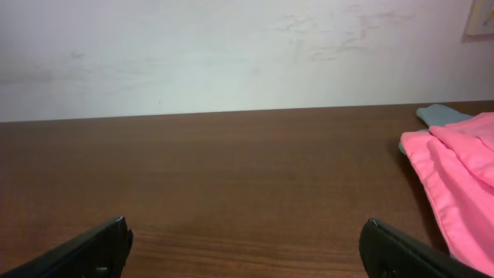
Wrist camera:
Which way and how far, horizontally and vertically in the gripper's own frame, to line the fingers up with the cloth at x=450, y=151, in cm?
28.0 cm to the right, then 8.6 cm down

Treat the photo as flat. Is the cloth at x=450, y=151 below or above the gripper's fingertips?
above

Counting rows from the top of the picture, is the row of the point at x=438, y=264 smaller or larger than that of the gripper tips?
larger

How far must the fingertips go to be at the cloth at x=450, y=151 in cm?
37.3 cm

